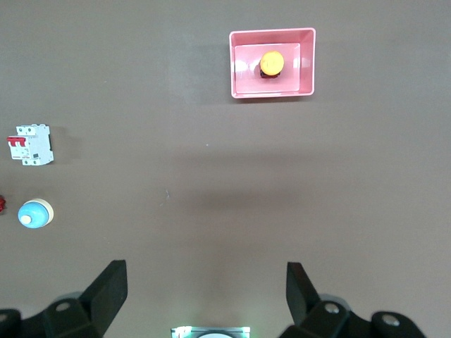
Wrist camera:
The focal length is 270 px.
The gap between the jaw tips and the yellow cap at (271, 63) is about 0.38m.
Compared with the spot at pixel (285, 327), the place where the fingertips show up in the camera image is higher.
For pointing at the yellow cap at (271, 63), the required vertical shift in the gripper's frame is up.
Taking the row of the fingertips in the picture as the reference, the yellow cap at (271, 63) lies above it.
